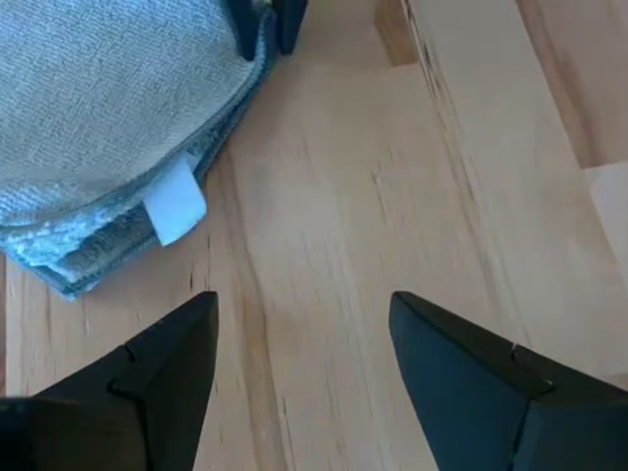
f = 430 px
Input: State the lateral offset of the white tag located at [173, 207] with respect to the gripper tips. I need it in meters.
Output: 0.045m to the left
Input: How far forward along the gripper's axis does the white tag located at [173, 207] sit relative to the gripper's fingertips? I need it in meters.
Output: 0.046m
